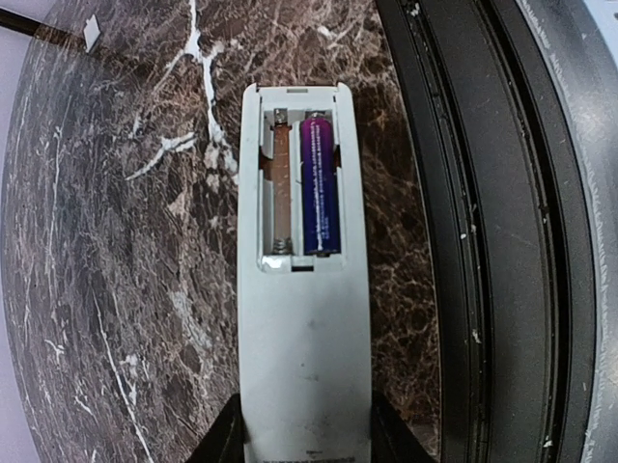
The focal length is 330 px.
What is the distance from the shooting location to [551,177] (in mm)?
90

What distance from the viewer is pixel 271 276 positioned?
87 mm

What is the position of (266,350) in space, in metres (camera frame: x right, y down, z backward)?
(-0.009, 0.031, -0.083)

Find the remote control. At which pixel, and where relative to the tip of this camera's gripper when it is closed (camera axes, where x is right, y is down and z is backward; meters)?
[304, 338], offset (-0.001, -0.027, 0.009)

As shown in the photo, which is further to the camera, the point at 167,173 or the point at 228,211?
the point at 167,173

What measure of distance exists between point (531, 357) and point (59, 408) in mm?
463

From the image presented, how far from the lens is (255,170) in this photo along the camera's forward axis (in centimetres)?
9.4

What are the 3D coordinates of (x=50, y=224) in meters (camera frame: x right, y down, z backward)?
(-0.264, -0.009, -0.281)

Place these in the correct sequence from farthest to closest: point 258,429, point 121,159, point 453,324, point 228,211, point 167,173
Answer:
point 121,159
point 167,173
point 228,211
point 453,324
point 258,429

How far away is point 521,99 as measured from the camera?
9.5 cm

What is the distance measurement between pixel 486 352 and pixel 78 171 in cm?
31.7

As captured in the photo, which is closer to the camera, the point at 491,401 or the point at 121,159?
the point at 491,401

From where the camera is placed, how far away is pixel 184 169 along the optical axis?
17.2 centimetres

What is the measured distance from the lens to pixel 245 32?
0.512 ft

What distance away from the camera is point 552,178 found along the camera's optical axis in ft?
0.295

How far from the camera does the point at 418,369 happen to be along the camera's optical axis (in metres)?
0.111

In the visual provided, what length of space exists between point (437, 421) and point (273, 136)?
0.391ft

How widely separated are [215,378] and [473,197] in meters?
0.147
